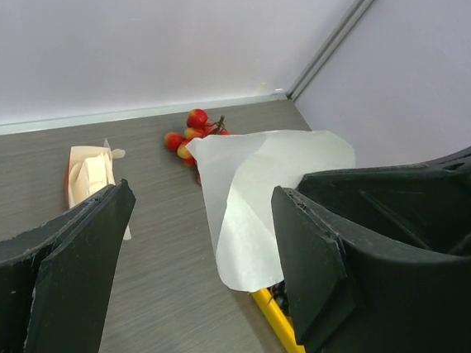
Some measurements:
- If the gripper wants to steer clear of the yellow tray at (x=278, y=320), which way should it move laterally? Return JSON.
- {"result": "left"}
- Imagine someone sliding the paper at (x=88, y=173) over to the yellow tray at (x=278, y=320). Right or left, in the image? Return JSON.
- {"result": "right"}
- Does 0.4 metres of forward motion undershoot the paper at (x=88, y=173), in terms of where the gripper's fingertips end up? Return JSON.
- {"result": false}
